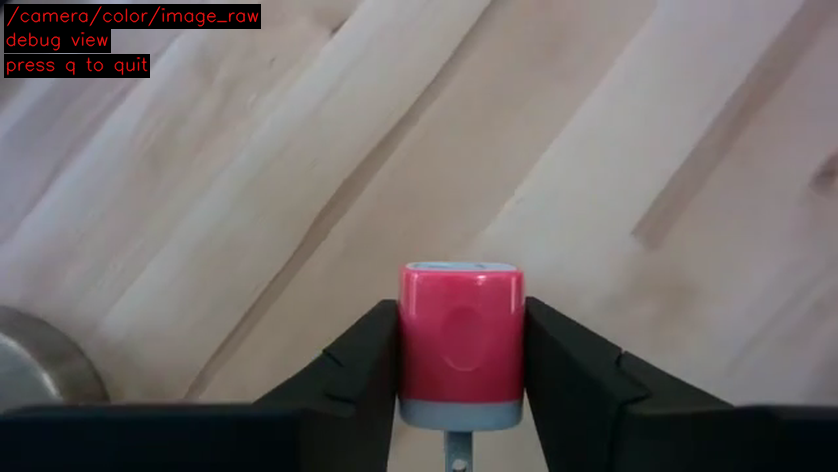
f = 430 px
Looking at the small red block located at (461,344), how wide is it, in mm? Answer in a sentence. The span of the small red block located at (461,344) from edge to edge is 25 millimetres.
